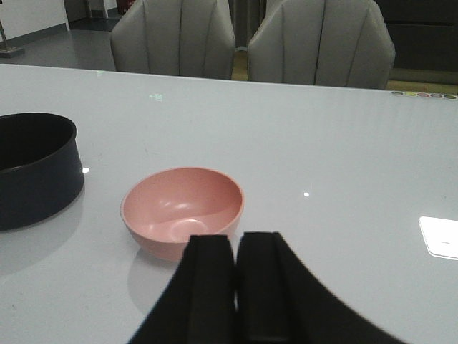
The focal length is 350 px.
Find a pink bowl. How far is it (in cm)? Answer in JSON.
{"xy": [177, 203], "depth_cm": 44.1}
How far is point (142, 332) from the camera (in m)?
0.07
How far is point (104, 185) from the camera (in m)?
0.51
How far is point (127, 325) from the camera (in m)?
0.32
